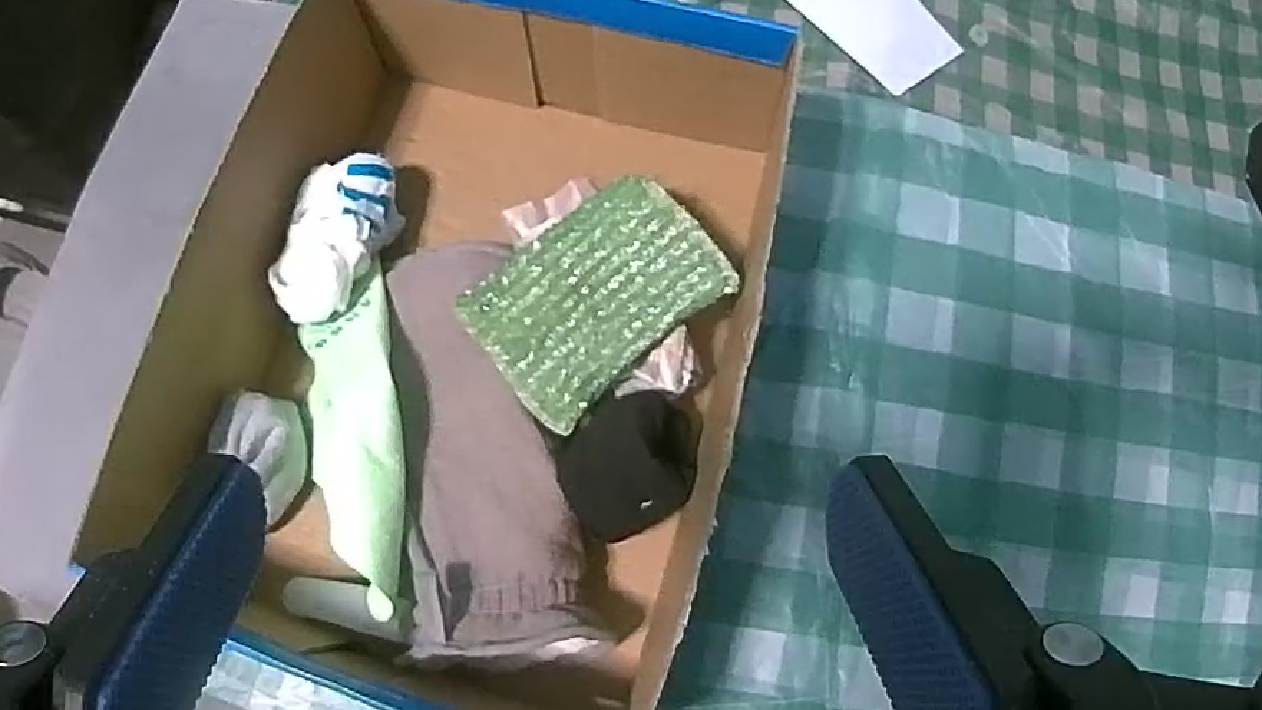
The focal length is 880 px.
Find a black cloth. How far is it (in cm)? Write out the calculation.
Position in the image: (630, 455)
Endpoints: (563, 494), (692, 430)
Apparent size = √((692 − 563)² + (494 − 430)²) = 144 px
True size ≈ 5.9 cm
Depth = focal length × true size ÷ apparent size = 880 × 5.9 ÷ 144 = 36.1 cm
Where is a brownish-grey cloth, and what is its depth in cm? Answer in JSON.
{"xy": [494, 547], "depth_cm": 34.1}
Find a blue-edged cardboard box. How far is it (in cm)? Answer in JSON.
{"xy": [494, 86], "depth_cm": 46.5}
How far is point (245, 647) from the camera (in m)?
0.273
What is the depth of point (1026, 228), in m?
0.421
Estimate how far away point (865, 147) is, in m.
0.447
